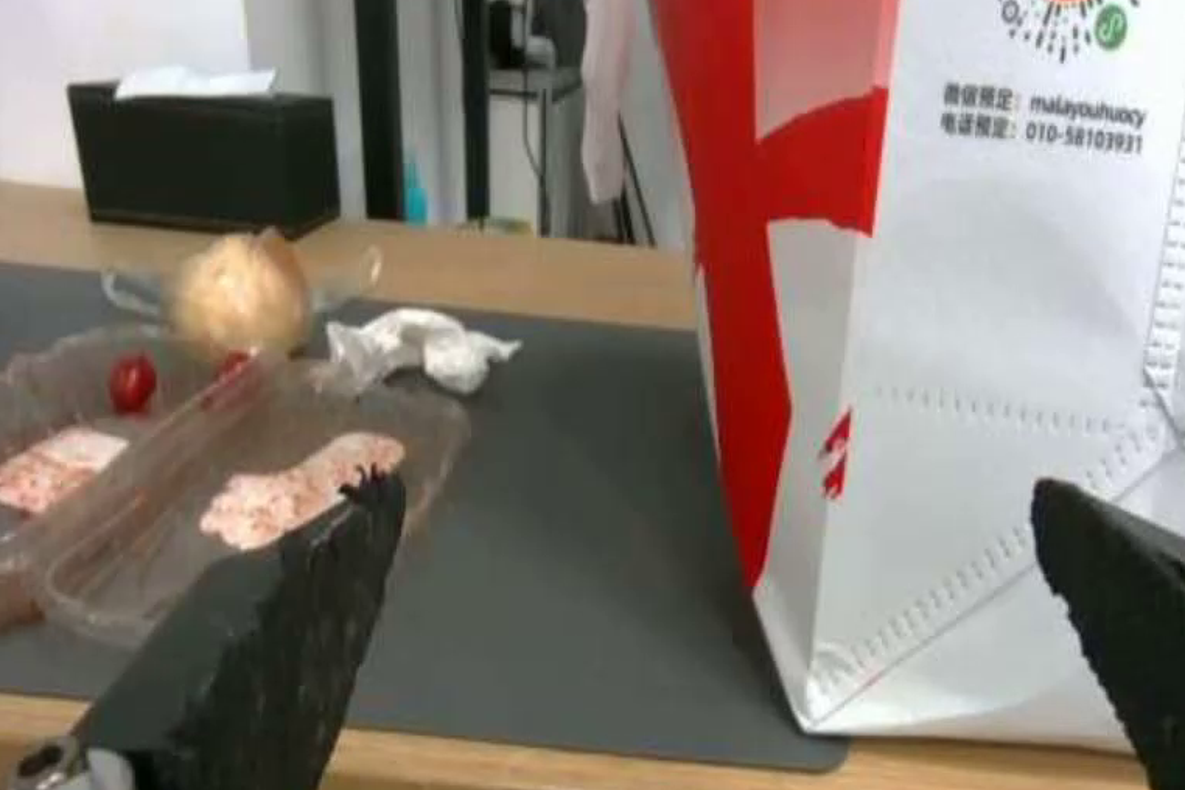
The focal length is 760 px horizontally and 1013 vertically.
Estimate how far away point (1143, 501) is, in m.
0.23
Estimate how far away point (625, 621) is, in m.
0.31
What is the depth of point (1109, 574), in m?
0.10
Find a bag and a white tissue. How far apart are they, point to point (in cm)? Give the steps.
Bag: pixel (1048, 206), depth: about 21.9 cm
White tissue: pixel (406, 338), depth: about 49.2 cm
Gap across the image: about 27.9 cm
Depth gap = 49.2 - 21.9 = 27.3 cm
Straight-line distance = sqrt(gap across the image^2 + depth gap^2) = sqrt(27.9^2 + 27.3^2) = 39.0 cm
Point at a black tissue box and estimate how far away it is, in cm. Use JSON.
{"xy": [246, 162], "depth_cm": 73.7}
